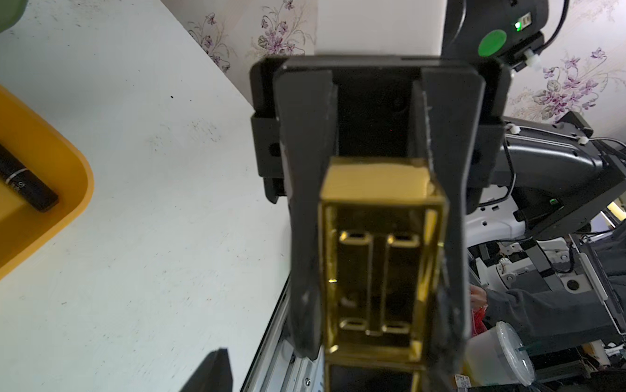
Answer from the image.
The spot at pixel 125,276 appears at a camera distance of 35.5 centimetres.
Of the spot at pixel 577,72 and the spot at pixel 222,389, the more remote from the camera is the spot at pixel 577,72.
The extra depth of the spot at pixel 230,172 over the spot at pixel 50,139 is 24.6 centimetres.
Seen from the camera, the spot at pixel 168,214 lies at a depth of 42.6 centimetres.
